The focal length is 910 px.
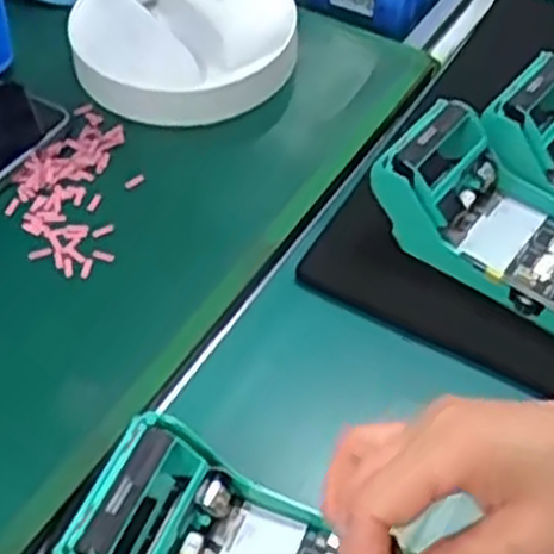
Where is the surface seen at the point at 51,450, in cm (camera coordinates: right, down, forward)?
(-11.6, 9.0, 48.1)

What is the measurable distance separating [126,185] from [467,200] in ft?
0.692

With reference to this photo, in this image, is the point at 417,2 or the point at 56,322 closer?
the point at 56,322

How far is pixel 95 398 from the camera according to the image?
1.635 feet

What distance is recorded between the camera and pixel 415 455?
0.326 metres

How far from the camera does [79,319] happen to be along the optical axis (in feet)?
1.701

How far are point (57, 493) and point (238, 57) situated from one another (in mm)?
328

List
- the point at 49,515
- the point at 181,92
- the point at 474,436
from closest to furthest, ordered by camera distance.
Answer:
1. the point at 474,436
2. the point at 49,515
3. the point at 181,92

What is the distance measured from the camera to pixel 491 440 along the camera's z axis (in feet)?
1.070

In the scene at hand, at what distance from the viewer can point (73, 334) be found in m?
0.513

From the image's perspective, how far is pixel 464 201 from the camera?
530 millimetres

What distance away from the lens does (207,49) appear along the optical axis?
25.85 inches

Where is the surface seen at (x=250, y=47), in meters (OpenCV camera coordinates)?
(-0.018, -0.162, 0.640)

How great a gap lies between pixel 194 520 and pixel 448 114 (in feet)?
0.879

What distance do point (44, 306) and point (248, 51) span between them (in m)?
0.240

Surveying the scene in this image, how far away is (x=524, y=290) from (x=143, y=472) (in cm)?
23.3

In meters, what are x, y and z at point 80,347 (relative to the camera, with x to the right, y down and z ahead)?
(-0.108, 0.039, 0.510)

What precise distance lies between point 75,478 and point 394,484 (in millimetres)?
210

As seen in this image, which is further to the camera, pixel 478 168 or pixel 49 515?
pixel 478 168

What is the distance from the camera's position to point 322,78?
0.664 m

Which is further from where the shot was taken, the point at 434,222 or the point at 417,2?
the point at 417,2

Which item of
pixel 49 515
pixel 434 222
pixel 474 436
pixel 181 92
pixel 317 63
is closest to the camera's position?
pixel 474 436

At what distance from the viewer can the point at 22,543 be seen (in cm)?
45.2
